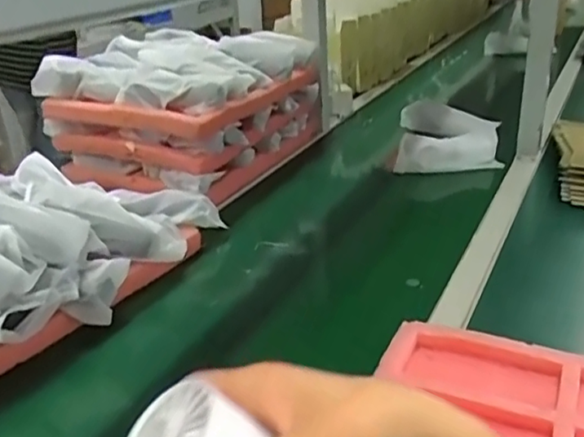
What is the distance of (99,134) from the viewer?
1.046 m

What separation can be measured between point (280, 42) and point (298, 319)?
823 millimetres

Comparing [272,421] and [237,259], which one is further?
[237,259]

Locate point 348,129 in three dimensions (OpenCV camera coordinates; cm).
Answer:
(13.1, -20.6, 142.4)

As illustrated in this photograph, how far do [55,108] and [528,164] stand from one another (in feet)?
2.771

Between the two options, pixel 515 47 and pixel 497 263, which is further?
pixel 515 47

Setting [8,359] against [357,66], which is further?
[357,66]

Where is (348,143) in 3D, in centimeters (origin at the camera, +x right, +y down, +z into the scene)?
(13.5, -17.8, 146.6)

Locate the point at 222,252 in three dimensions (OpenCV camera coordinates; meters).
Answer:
(-0.105, 0.051, 0.925)

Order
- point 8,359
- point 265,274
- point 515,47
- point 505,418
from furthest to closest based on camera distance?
1. point 515,47
2. point 265,274
3. point 8,359
4. point 505,418

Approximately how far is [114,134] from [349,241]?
23.82 inches

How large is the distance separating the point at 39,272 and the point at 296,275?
91.2 cm

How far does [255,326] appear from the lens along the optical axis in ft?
5.668

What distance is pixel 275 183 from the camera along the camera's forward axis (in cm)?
116.7

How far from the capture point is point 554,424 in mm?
519

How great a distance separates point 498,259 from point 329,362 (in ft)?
2.898

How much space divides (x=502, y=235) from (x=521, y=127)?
0.762ft

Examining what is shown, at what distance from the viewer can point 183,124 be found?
3.001 feet

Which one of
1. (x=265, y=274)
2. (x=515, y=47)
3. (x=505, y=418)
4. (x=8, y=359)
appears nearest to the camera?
(x=505, y=418)

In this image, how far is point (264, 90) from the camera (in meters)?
1.067

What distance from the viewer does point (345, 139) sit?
1.442 m

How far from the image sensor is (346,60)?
1.485 m

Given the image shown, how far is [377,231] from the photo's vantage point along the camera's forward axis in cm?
135.5
